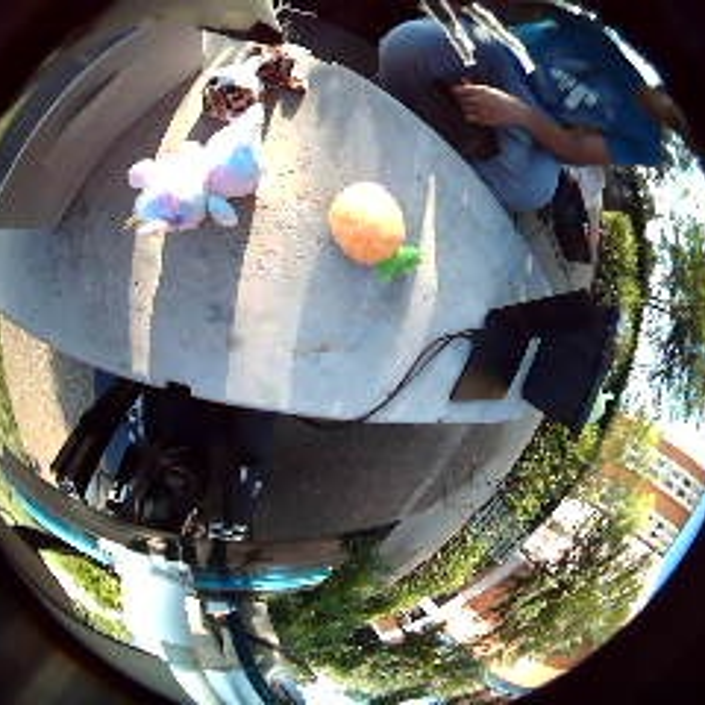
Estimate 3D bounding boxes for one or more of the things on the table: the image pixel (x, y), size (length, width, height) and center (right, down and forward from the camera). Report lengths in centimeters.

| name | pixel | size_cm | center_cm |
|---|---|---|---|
| orange pineapple plush toy | [365, 221] | [13.3, 8.4, 8.7] | [2.1, -14.7, 26.3] |

